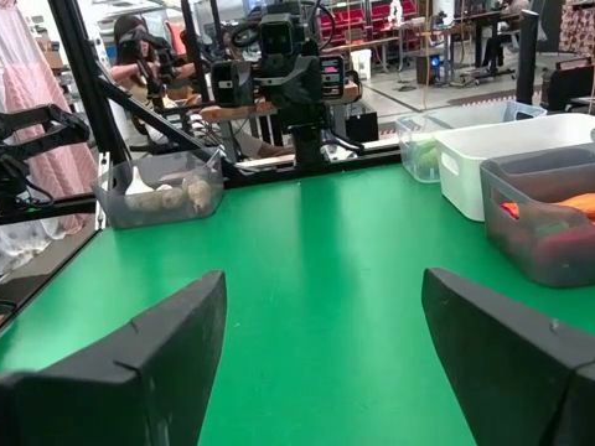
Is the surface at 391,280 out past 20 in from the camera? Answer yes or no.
No.

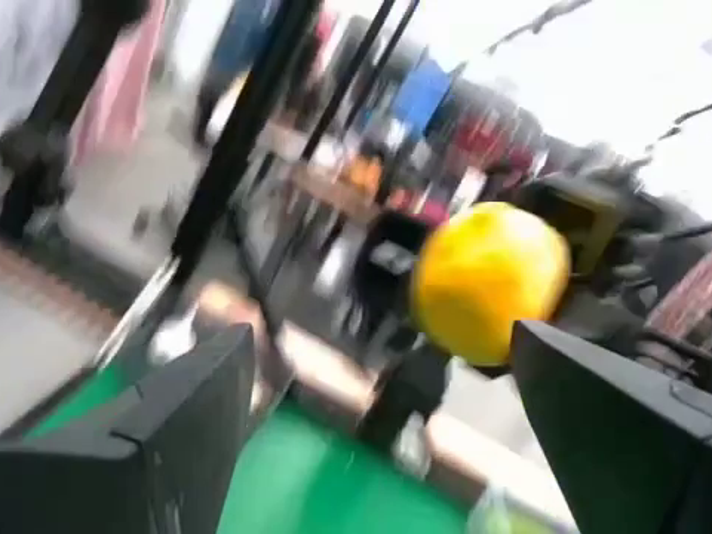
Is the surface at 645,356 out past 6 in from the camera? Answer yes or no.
Yes.

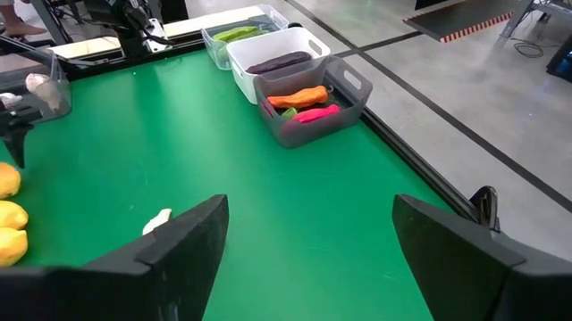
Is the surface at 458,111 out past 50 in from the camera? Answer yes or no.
Yes.

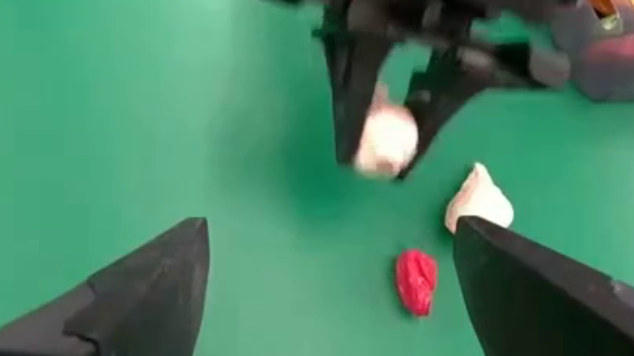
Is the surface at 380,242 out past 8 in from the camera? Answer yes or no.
Yes.

